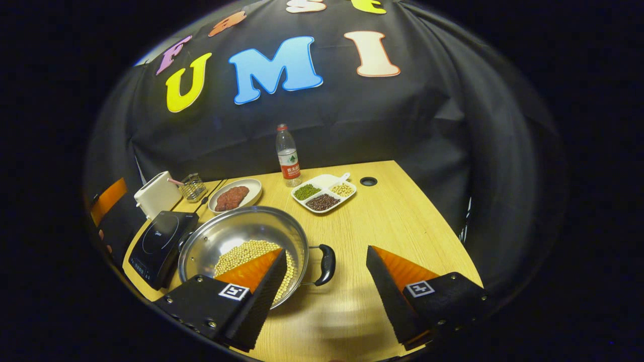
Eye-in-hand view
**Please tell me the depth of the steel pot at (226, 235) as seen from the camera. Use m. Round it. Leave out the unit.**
0.31

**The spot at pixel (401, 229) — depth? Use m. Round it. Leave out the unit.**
0.30

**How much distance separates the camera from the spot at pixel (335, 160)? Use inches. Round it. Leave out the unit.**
24

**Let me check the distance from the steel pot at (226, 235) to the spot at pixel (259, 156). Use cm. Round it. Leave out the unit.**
40

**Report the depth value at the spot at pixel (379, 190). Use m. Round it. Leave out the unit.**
0.43

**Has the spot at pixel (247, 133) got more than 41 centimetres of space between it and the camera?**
yes

